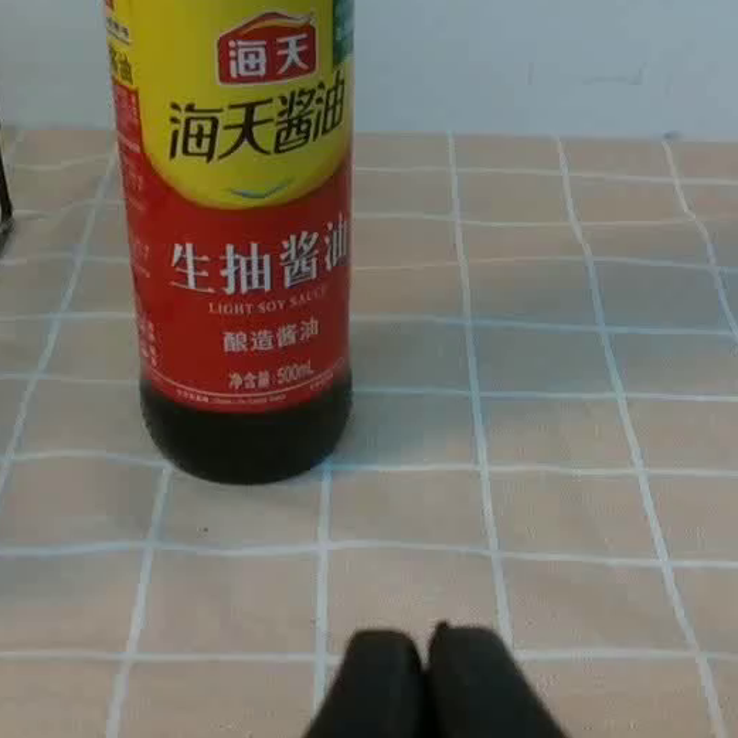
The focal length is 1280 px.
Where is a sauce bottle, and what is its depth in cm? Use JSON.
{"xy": [234, 214], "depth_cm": 31.2}
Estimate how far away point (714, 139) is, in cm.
57.9
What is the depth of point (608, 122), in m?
0.586
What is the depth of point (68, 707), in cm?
30.9
